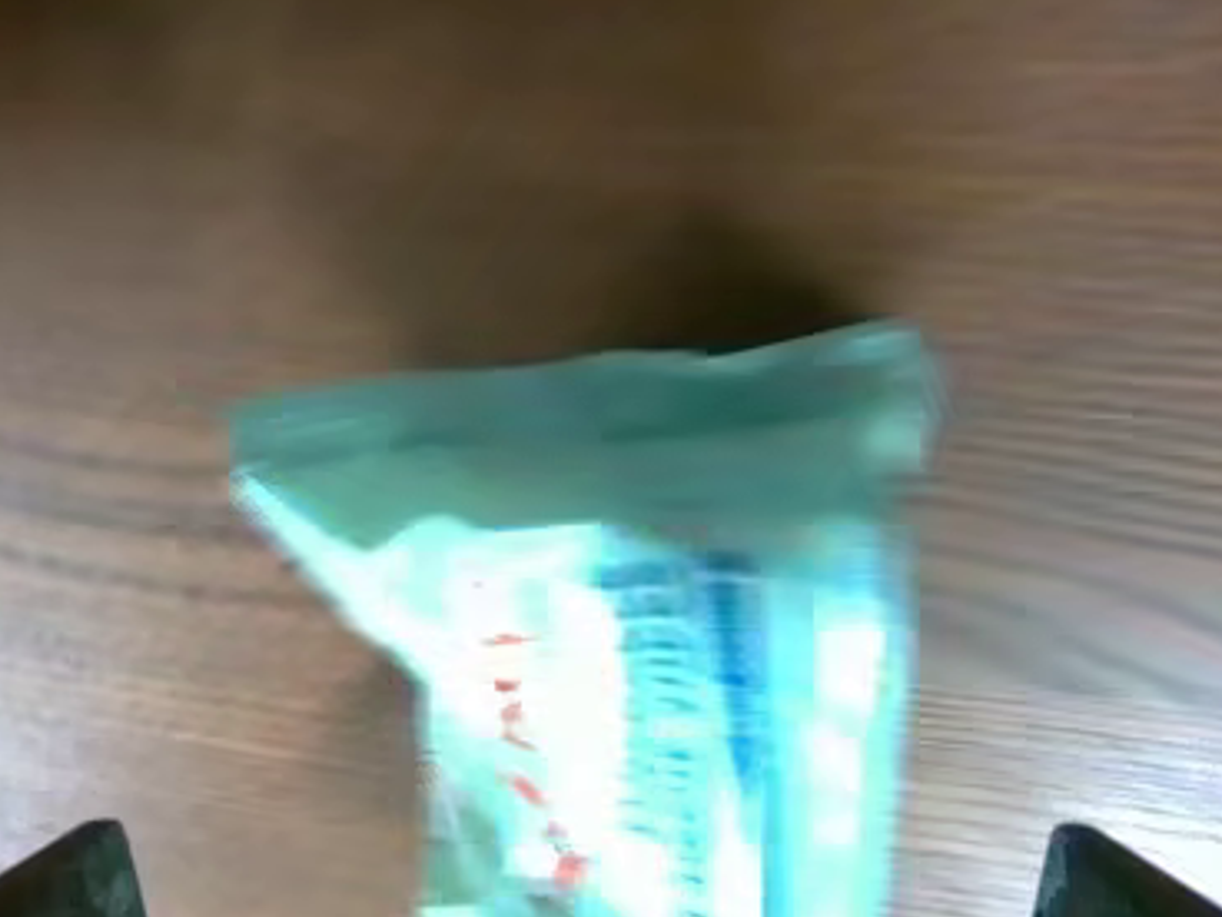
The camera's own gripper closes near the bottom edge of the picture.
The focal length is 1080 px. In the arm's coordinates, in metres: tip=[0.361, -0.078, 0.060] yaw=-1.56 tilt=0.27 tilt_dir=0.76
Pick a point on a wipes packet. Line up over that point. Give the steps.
Wipes packet: at (589, 529)
Going straight down, the gripper lands at: (632, 747)
Offset right in the picture ≈ -0.005 m
Offset up in the picture ≈ 0.024 m
Picture right, in the arm's axes = (cos(yaw), sin(yaw)) = (cos(-1.56), sin(-1.56)) = (0.011, -1.000)
Picture up, in the arm's axes = (-sin(yaw), cos(yaw)) = (1.000, 0.011)
Move = offset right * picture right + offset up * picture up = -0.005 * (0.011, -1.000) + 0.024 * (1.000, 0.011) = (0.024, 0.005) m
Target = tip + move = (0.361, -0.078) + (0.024, 0.005) = (0.385, -0.073) m
Length of the move = sqrt(0.024^2 + 0.005^2) = 0.025 m
Already lined up (within 0.02 m)? 0.025 >= 0.02, so no
